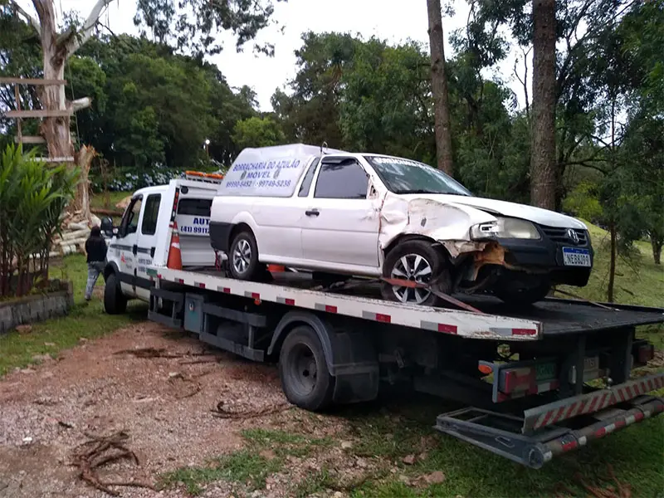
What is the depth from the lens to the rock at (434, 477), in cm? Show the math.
Edge pixels: (424, 479), (445, 476)
Actual size across the view ≈ 15.6 cm
Size in pixels = √((445 - 424)² + (479 - 476)²) = 21 px
Focal length ≈ 580 px
Depth = focal length · actual size / size in pixels = 580 · 15.6 / 21 = 430.9 cm
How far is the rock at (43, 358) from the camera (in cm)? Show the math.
Edge pixels: (33, 359), (51, 356)
Actual size across the view ≈ 23.6 cm
Size in pixels = √((51 - 33)² + (359 - 356)²) = 18 px
Depth = focal length · actual size / size in pixels = 580 · 23.6 / 18 = 760.4 cm
